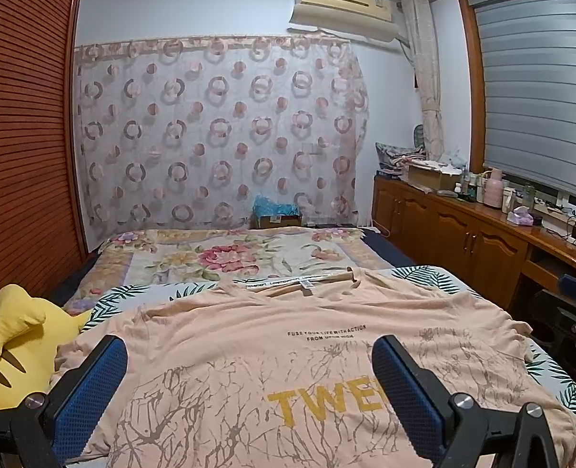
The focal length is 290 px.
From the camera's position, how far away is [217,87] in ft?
6.001

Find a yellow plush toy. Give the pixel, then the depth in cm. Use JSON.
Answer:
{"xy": [13, 351], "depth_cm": 32.2}

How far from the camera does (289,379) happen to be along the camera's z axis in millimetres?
276

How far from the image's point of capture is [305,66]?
1.939 meters

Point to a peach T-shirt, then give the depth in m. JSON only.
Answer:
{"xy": [256, 366], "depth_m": 0.288}

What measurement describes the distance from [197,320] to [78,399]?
300 mm

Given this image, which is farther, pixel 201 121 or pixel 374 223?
pixel 374 223

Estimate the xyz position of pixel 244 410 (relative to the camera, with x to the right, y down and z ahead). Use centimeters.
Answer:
(-3.5, 15.8, 23.0)

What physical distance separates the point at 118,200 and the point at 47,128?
116.5 cm

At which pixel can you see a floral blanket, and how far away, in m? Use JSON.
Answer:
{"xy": [232, 261], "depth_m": 1.151}

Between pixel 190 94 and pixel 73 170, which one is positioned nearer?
pixel 73 170

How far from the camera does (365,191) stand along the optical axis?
2.361 metres

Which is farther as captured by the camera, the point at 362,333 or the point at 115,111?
the point at 115,111

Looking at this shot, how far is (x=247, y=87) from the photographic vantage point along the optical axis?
188.6 centimetres

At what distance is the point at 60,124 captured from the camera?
2.791 ft

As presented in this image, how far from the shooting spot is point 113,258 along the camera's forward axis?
1.041 m

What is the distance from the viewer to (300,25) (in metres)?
1.833

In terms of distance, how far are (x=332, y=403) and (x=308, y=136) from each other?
206.0cm

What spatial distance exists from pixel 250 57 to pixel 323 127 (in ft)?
2.417

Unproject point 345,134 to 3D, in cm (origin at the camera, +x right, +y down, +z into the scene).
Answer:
(45.8, -76.7, 216.7)
